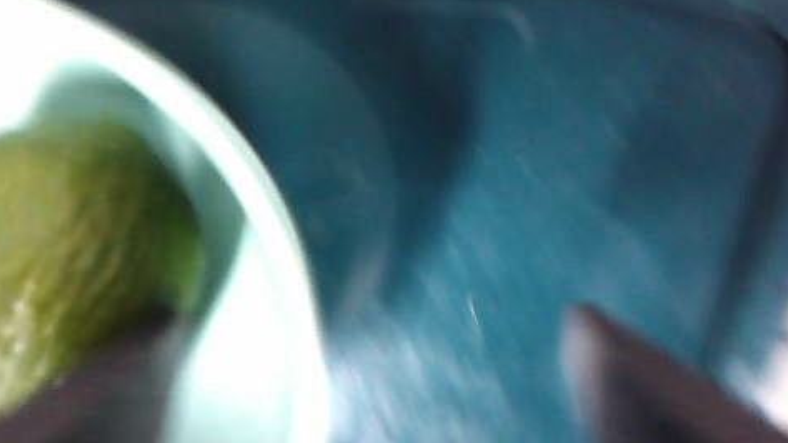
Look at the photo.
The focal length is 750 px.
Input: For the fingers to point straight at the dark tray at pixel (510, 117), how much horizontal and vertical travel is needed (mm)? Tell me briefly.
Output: Approximately 25 mm to the right and 25 mm up.
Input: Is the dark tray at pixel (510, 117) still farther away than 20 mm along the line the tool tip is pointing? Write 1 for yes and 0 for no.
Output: 1
